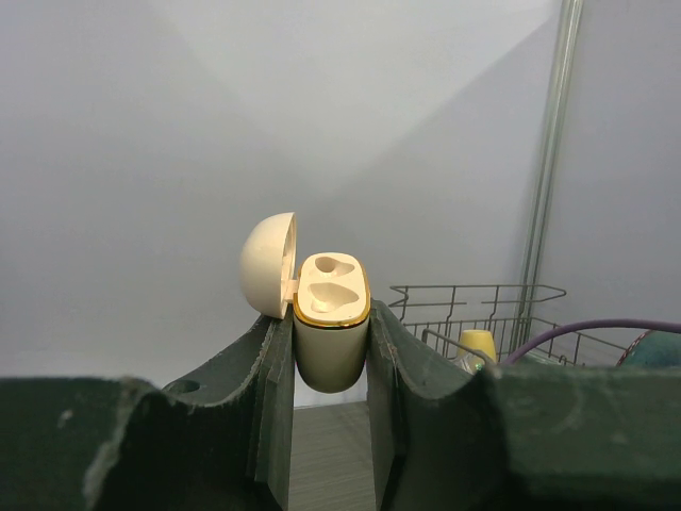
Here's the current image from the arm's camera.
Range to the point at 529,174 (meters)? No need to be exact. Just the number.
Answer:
0.97
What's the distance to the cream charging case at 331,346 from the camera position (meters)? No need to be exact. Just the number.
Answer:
0.12
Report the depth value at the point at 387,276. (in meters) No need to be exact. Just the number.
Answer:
0.85
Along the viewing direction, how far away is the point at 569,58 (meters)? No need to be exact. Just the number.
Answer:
0.94
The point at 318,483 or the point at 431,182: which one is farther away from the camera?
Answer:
point at 431,182
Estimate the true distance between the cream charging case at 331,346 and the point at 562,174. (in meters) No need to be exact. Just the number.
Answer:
1.01
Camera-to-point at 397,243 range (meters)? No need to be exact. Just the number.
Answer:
0.84
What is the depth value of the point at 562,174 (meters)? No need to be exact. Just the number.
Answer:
0.96
